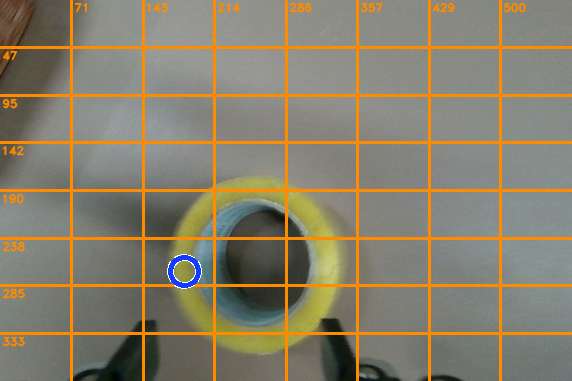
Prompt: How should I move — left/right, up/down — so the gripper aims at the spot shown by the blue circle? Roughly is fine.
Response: Left: 0.04 m and up: 0.00 m

